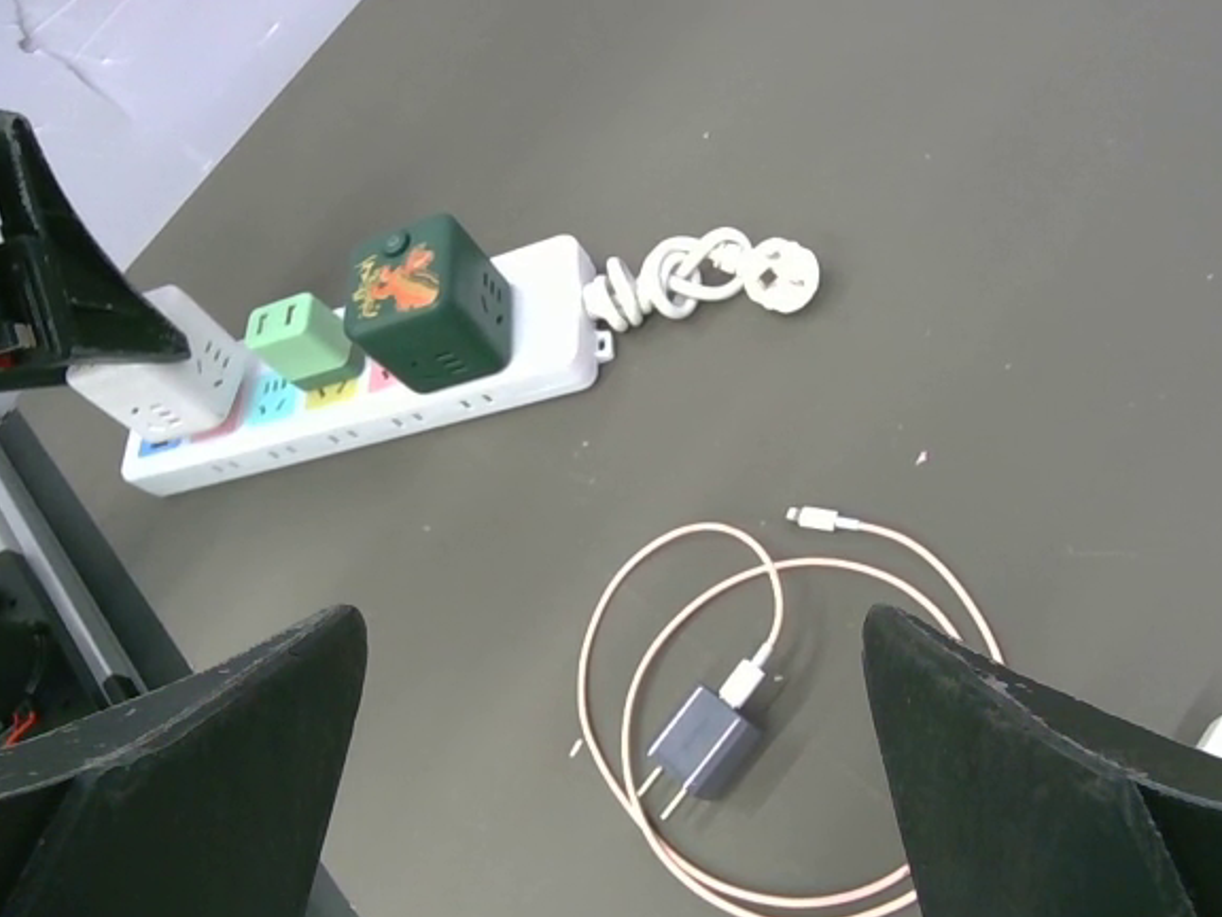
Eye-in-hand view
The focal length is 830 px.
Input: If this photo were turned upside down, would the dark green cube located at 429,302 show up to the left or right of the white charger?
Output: Left
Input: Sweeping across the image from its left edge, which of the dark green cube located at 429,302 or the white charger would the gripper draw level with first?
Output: The white charger
